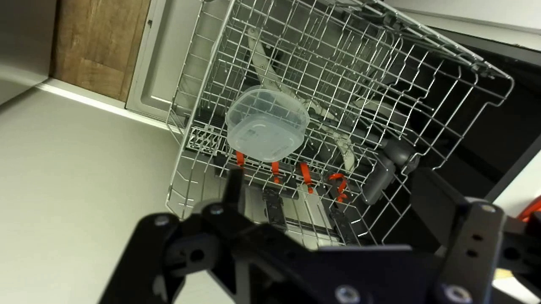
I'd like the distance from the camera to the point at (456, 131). Around 70.6 cm.
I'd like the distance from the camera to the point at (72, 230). Around 65.5 cm.
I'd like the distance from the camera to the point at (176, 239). Around 10.6 cm.
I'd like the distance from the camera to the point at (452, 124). Around 72.2 cm.
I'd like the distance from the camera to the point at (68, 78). Around 112.7 cm.
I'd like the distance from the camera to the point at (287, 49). Around 69.2 cm.
